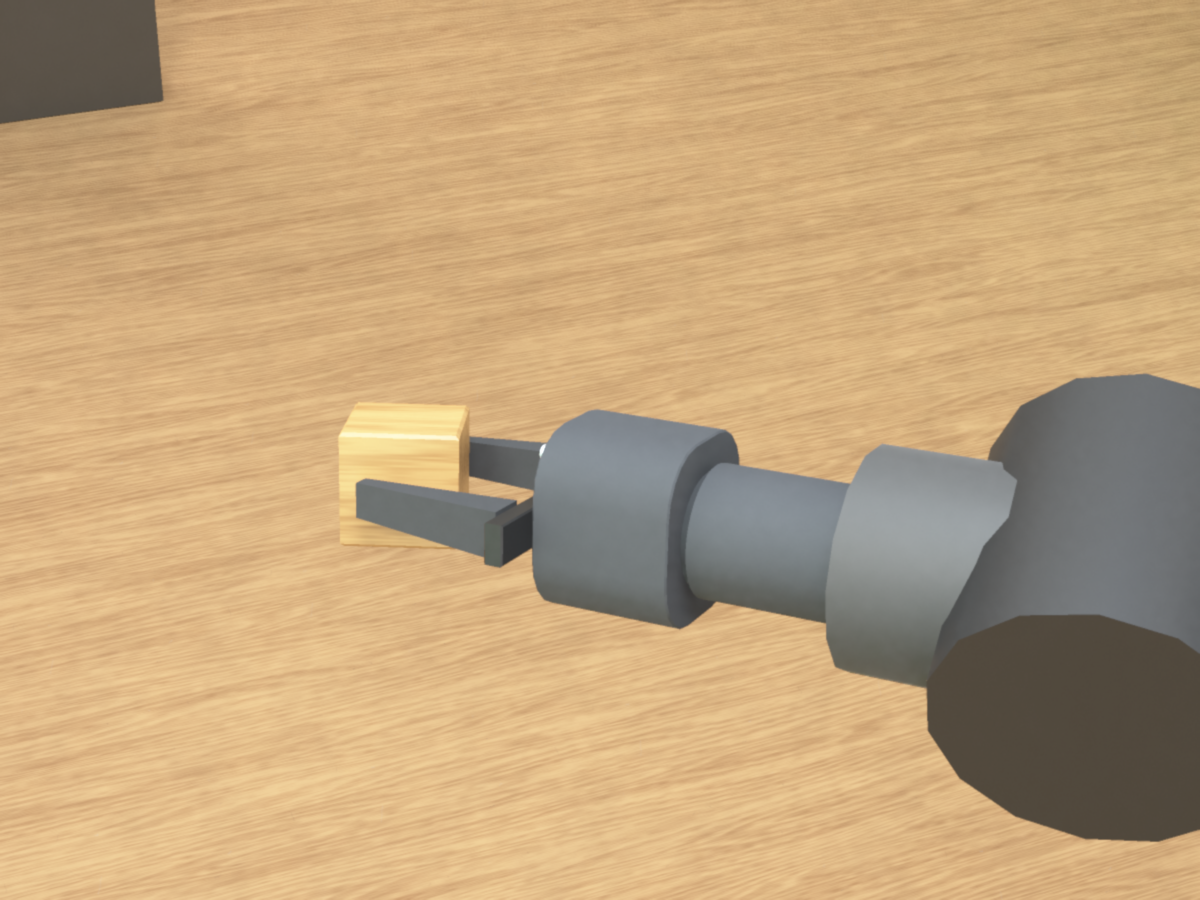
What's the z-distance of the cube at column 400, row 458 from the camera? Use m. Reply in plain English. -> Roughly 0.597 m from the viewpoint.
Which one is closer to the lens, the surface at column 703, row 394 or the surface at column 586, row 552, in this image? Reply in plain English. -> The surface at column 586, row 552.
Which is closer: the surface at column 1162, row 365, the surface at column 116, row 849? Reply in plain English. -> Should be the surface at column 116, row 849.
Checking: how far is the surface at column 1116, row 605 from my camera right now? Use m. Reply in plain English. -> The camera is 0.467 m from the surface at column 1116, row 605.
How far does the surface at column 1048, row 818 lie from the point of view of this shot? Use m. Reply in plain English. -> Looks like 0.519 m.
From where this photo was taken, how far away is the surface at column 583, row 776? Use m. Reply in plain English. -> It's about 1.770 m away.
